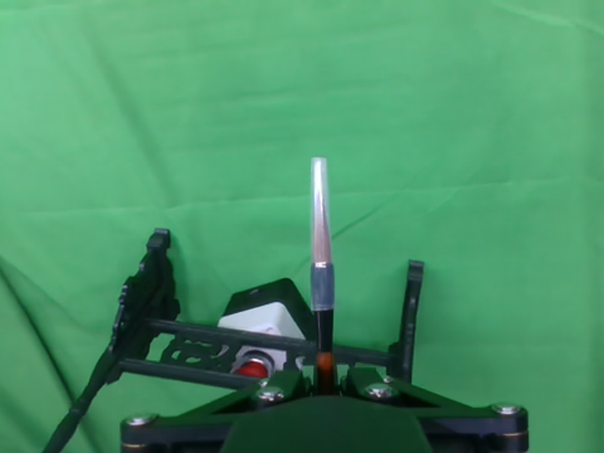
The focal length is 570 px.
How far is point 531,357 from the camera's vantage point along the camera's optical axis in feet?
1.811

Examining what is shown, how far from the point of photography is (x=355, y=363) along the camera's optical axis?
0.483 m

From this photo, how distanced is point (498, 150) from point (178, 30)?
265 mm

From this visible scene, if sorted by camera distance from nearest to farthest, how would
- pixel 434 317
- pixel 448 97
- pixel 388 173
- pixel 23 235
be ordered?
pixel 448 97 < pixel 388 173 < pixel 434 317 < pixel 23 235

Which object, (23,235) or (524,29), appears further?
(23,235)

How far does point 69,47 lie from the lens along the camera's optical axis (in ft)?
1.527

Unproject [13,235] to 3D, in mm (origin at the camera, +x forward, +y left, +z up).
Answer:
(592, 289, -9)

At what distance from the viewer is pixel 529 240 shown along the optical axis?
0.480 m

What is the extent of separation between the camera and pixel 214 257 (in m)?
0.559

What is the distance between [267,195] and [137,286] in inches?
5.52

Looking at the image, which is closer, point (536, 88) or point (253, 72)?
point (536, 88)

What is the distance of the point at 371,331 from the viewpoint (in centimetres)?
57.5

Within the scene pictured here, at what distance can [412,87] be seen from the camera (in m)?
0.427

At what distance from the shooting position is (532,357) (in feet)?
1.810

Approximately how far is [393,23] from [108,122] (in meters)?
0.254

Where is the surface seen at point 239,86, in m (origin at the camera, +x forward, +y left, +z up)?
(0.455, 0.049, 0.111)

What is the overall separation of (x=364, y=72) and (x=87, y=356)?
471 millimetres

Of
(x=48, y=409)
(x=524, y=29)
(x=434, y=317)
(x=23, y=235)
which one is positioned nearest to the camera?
(x=524, y=29)

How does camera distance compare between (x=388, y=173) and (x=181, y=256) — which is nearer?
(x=388, y=173)

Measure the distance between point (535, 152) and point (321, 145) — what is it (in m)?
0.170

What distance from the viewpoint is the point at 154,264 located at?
0.543 meters

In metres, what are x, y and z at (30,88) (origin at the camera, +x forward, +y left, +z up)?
(0.493, 0.227, 0.116)

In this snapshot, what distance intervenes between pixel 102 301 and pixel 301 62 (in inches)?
13.76
